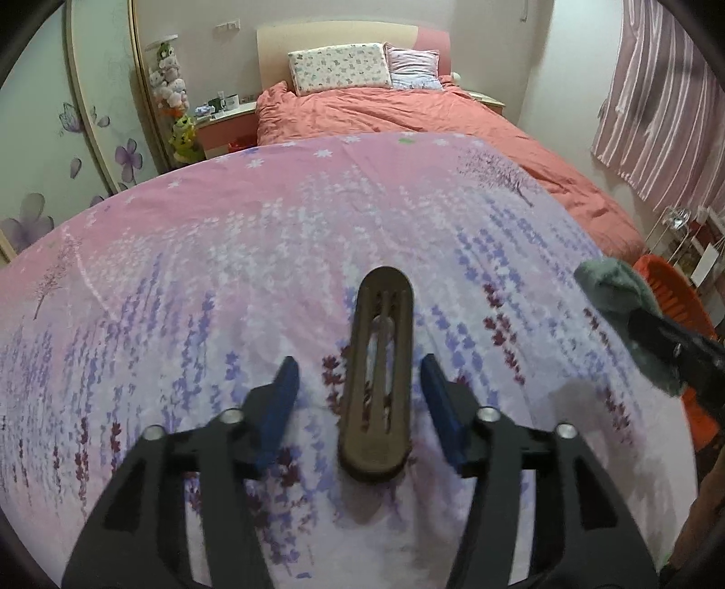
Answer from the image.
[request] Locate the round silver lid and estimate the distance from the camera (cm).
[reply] not found
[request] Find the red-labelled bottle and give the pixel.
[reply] can't see any red-labelled bottle
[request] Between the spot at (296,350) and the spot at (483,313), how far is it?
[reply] 11.3 centimetres
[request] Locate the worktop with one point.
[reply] (226,281)
